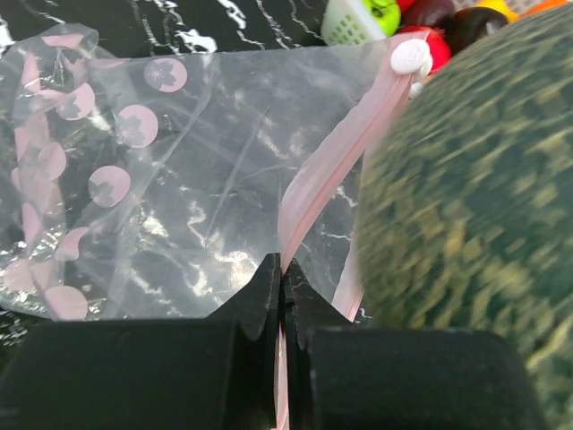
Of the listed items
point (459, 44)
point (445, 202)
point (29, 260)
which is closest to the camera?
point (445, 202)

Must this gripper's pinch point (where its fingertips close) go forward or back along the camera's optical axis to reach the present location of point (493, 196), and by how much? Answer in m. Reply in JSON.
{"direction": "back", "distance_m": 0.067}

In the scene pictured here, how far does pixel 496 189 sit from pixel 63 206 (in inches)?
13.87

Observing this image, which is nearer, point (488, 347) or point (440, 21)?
point (488, 347)

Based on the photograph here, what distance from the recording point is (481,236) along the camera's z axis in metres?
0.082

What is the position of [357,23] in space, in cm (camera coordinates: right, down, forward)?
(6.3, -17.6, 31.4)

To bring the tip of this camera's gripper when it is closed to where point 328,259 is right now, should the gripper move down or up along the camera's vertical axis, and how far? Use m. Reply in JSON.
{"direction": "down", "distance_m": 0.027}

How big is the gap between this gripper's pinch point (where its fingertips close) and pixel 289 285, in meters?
0.043

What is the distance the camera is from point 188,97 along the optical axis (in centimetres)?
34.7

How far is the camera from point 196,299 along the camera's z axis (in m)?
0.340

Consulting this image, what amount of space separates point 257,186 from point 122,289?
0.161 metres

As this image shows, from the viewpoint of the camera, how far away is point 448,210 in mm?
89

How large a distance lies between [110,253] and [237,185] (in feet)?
0.446

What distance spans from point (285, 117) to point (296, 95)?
28 mm

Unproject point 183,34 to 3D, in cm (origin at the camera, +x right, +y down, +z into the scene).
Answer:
(-10.4, -18.4, 34.8)

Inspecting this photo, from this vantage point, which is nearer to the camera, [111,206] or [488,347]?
[488,347]

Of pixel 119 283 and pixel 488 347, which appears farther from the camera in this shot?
pixel 119 283

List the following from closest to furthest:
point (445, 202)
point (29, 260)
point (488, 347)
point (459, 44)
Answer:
point (488, 347), point (445, 202), point (29, 260), point (459, 44)

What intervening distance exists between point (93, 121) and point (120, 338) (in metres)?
0.349

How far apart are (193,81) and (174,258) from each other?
17.8cm

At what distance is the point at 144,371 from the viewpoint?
0.102 ft

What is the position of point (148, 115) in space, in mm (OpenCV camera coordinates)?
(-135, -100, 335)

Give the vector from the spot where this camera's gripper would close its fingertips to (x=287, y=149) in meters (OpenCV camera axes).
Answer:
(0.002, -0.089, 0.205)

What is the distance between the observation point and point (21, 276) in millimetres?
300

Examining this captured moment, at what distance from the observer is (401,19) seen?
39.8 cm

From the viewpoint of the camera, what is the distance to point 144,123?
0.334 m

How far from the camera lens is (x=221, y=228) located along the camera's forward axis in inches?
13.65
